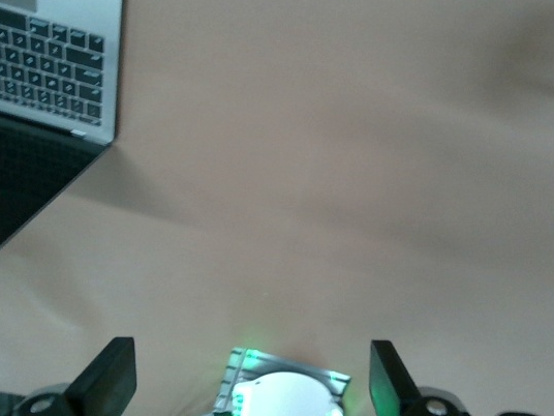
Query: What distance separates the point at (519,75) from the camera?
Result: 39.9 cm
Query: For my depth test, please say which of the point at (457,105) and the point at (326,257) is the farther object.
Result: the point at (326,257)
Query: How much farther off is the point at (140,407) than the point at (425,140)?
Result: 29.1 cm
